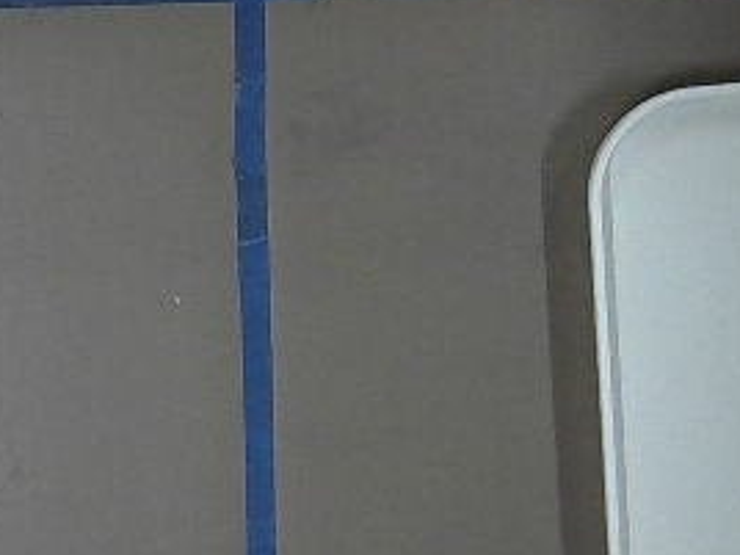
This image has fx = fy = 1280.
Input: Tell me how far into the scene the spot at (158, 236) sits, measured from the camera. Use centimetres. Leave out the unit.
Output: 42.2
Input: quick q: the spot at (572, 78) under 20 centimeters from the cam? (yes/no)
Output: no
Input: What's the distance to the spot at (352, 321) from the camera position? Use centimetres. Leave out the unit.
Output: 43.8
